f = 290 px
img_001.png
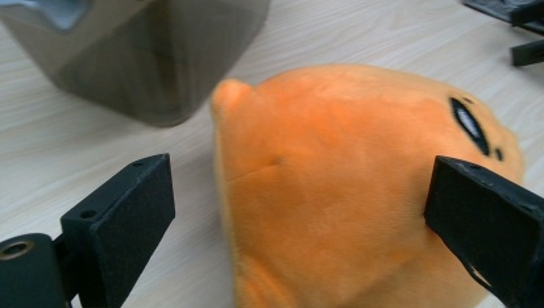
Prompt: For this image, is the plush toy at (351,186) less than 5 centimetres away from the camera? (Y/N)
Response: N

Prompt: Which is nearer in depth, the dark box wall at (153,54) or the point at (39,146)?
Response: From the camera's viewpoint, the closer of the dark box wall at (153,54) and the point at (39,146) is the dark box wall at (153,54).

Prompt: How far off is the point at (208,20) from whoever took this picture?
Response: From the viewpoint of this photo, the point at (208,20) is 18.8 centimetres away.

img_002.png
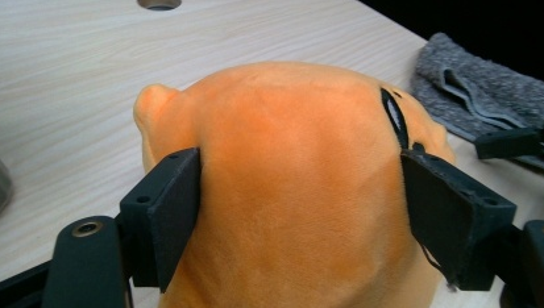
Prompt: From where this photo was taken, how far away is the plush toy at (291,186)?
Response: The z-distance from the camera to the plush toy at (291,186) is 8.4 centimetres.

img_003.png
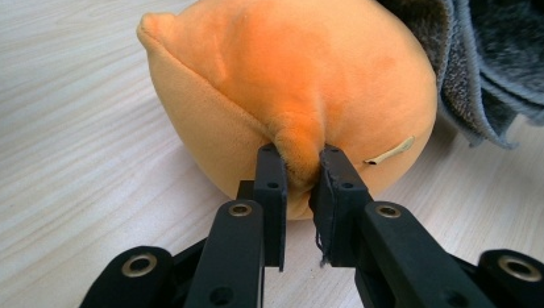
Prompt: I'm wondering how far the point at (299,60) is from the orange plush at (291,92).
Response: Measured point to point, the orange plush at (291,92) and the point at (299,60) are 2.7 centimetres apart.

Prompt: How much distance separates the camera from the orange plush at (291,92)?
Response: The camera sees the orange plush at (291,92) at a depth of 9.4 centimetres.

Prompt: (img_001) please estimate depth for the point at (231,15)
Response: Relative to the camera, the point at (231,15) sits at a depth of 21.8 centimetres.

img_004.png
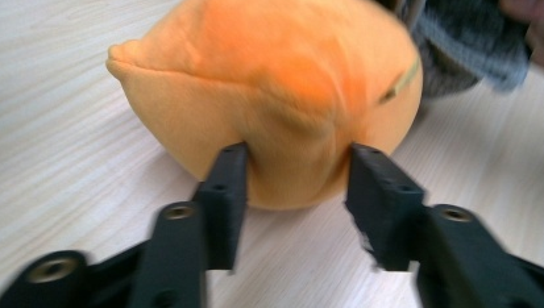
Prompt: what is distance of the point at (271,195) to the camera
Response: The point at (271,195) has a depth from the camera of 11.7 centimetres.

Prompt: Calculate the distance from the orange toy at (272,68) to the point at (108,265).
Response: The orange toy at (272,68) and the point at (108,265) sit about 8.3 centimetres from each other.

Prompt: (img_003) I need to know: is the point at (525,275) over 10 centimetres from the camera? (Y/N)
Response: N

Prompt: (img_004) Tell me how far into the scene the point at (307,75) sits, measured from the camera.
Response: The distance from the camera to the point at (307,75) comes out to 11.0 centimetres.

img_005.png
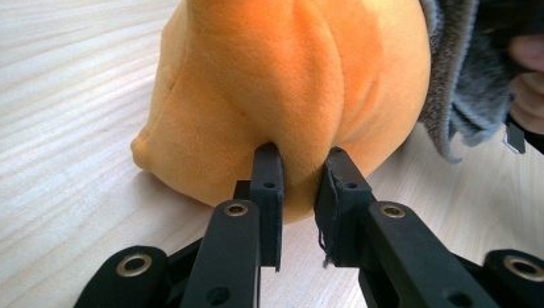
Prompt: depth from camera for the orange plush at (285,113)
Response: The image puts the orange plush at (285,113) at a depth of 8.7 centimetres.

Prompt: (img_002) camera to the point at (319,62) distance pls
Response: The distance from the camera to the point at (319,62) comes out to 30.0 centimetres.

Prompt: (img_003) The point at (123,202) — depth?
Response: Relative to the camera, the point at (123,202) sits at a depth of 15.4 centimetres.

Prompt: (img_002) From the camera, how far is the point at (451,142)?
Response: Measured from the camera, the point at (451,142) is 25.0 centimetres away.

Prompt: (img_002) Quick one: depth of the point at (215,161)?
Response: The z-distance from the camera to the point at (215,161) is 9.0 centimetres.

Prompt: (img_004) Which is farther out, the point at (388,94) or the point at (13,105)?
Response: Measured from the camera, the farther of the point at (388,94) and the point at (13,105) is the point at (13,105).

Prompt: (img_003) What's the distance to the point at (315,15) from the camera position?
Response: The point at (315,15) lies at roughly 9.9 centimetres from the camera.

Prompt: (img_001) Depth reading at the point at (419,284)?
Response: The point at (419,284) lies at roughly 9.6 centimetres from the camera.

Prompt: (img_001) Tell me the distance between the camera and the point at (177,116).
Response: The point at (177,116) appears at a camera distance of 21.2 centimetres.

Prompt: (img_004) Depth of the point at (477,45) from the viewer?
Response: The point at (477,45) appears at a camera distance of 15.7 centimetres.

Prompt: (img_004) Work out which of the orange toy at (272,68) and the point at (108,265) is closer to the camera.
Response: The nearer to the camera, of the orange toy at (272,68) and the point at (108,265), is the point at (108,265).

